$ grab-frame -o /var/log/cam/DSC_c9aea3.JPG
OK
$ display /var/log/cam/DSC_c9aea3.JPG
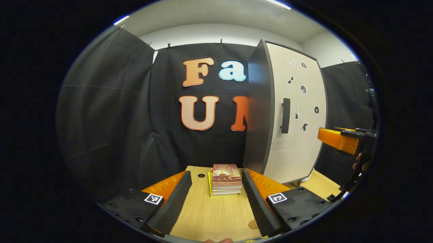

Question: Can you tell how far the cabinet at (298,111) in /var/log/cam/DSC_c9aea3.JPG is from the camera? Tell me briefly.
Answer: I'd estimate 36.3 centimetres.

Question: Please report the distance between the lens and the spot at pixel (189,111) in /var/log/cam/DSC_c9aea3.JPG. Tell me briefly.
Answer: It's about 86.3 centimetres away.

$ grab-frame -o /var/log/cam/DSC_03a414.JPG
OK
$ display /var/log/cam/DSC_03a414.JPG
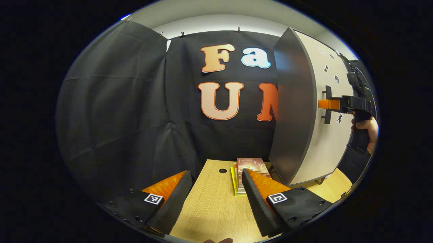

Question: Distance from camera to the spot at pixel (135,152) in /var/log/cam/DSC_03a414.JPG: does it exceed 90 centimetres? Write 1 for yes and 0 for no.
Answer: 0

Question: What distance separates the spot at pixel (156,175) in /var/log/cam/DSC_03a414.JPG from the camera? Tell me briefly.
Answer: Estimated at 64.1 centimetres.

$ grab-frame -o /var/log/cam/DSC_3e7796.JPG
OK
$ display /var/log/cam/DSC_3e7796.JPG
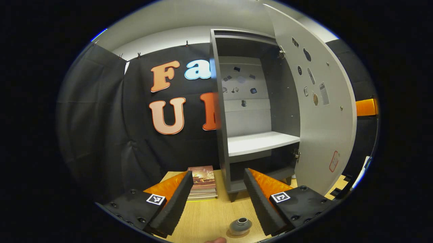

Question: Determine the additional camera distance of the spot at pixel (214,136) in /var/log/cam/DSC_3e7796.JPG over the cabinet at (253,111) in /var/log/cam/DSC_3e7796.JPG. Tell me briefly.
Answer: It's 15.3 centimetres deeper.

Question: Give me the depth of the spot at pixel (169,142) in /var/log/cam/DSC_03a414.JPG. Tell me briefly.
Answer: 77.3 centimetres or so.

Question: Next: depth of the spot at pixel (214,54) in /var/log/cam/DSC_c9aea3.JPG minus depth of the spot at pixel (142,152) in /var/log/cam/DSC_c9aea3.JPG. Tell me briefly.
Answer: 14.7 centimetres more distance.

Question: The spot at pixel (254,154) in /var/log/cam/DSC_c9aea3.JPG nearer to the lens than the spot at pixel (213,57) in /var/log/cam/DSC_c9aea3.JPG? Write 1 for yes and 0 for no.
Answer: 1

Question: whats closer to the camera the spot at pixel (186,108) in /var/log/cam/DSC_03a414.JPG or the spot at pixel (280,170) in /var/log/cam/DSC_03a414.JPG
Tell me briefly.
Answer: The spot at pixel (280,170) in /var/log/cam/DSC_03a414.JPG is nearer the lens.

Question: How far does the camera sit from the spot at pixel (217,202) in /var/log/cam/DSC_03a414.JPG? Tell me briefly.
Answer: It's about 40.0 centimetres away.

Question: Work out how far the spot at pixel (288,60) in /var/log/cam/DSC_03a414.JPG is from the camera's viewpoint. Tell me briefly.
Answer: It's 34.7 centimetres away.

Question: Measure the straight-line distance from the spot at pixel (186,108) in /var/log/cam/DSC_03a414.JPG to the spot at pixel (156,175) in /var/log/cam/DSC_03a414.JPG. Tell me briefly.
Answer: I'd say 64.9 centimetres.

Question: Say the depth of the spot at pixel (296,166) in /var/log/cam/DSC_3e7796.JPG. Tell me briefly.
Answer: About 39.0 centimetres from the camera.

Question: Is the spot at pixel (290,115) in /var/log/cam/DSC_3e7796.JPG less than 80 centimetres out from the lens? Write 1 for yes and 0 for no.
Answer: 1

